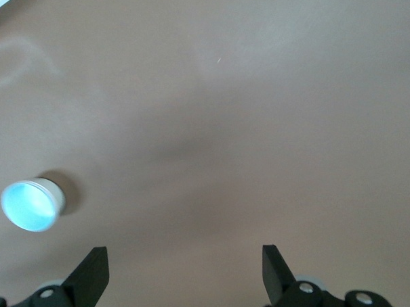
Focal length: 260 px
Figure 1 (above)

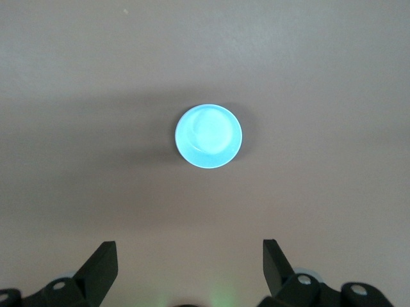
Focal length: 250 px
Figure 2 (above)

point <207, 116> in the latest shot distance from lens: 483 mm
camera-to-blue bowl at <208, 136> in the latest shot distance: 497 mm
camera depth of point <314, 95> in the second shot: 469 mm
